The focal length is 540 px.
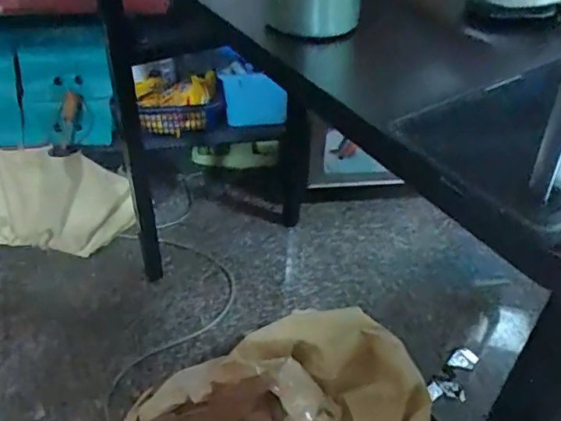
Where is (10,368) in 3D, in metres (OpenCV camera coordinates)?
(-0.494, 0.289, 0.983)

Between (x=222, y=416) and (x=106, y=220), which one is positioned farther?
(x=106, y=220)

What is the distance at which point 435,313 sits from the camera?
110.6cm

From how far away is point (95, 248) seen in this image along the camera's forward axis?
1196mm

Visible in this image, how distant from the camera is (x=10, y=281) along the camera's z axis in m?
1.171

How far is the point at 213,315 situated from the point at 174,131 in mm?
476

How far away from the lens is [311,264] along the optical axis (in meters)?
1.225

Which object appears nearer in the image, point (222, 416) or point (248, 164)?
point (222, 416)

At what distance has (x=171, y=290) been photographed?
1.142 m

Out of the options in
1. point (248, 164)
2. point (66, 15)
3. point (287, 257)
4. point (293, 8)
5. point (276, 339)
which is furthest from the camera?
point (248, 164)

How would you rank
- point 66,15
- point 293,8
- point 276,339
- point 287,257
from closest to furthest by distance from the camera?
point 293,8, point 276,339, point 66,15, point 287,257

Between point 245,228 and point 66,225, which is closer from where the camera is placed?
point 66,225

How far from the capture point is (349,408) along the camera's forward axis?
2.744ft

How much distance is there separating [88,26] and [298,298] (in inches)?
27.78

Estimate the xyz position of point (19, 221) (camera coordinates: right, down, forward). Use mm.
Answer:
(-565, 25, 1161)

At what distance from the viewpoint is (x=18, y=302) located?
1124 millimetres

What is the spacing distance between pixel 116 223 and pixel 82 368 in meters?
0.330

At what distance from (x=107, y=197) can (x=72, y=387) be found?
398 millimetres

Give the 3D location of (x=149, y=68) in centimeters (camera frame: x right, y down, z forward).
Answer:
(-31.8, -34.2, 130.2)

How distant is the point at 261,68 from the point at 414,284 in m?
0.583

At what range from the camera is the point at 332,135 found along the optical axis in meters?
1.221

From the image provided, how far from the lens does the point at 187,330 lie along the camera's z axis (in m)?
1.058

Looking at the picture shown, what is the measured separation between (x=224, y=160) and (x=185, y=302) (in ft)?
1.490
